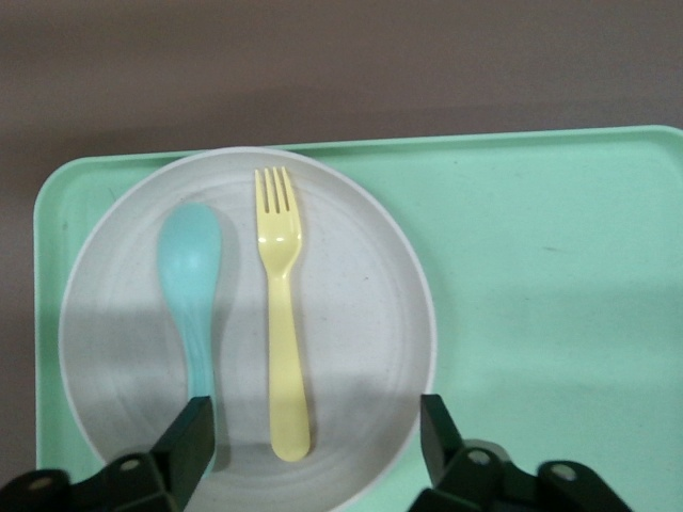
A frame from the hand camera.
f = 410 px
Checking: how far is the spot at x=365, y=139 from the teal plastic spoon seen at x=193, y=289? The Euclidean distance from the spot at x=365, y=139 to the teal plastic spoon seen at x=193, y=289 measures 126 mm.
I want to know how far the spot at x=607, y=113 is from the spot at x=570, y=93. The straight-line distance between the spot at x=607, y=113 and the spot at x=570, y=93 is 23 mm.
